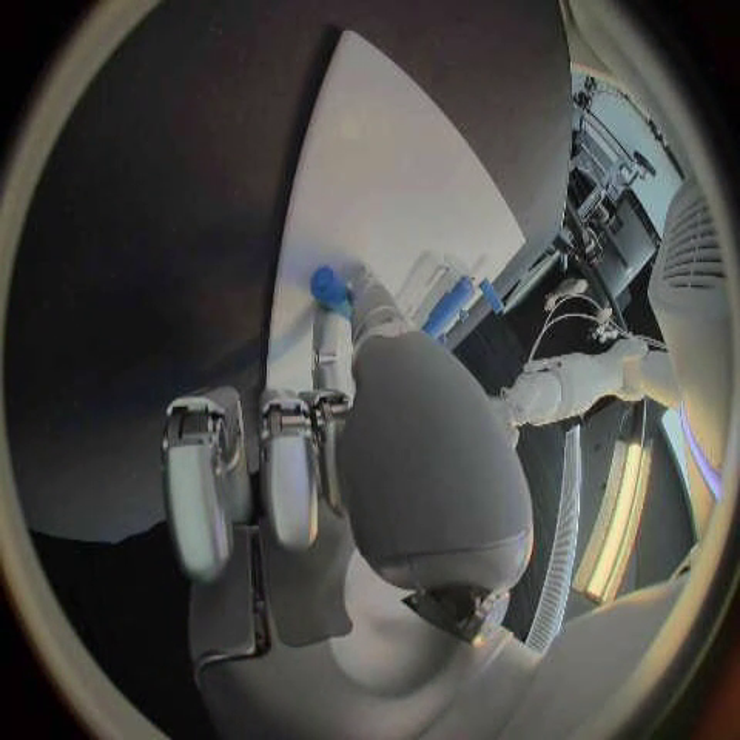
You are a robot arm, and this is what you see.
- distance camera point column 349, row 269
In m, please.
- approx. 0.115 m
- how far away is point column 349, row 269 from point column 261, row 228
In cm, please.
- approx. 5.6 cm
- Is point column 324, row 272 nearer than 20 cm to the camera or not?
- yes
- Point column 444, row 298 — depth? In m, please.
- approx. 0.183 m
